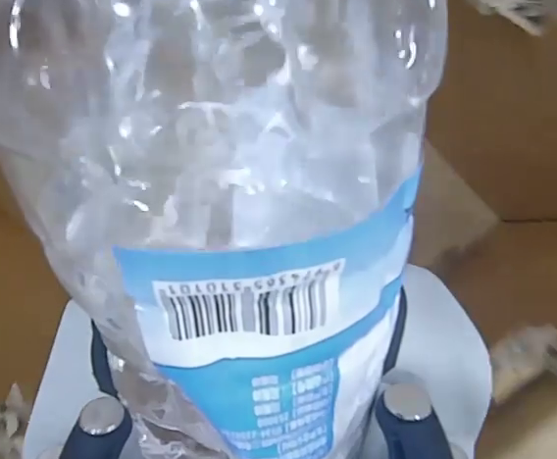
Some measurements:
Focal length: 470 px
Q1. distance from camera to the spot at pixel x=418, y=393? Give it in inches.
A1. About 3.3 inches

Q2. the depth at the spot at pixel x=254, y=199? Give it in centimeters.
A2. About 7.1 centimeters

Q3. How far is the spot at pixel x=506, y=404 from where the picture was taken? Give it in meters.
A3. About 0.161 meters

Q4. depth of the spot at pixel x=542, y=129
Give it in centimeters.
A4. About 19.6 centimeters

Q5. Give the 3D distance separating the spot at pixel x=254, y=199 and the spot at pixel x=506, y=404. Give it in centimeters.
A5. About 13.9 centimeters

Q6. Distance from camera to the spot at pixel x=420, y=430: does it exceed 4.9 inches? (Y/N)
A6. N

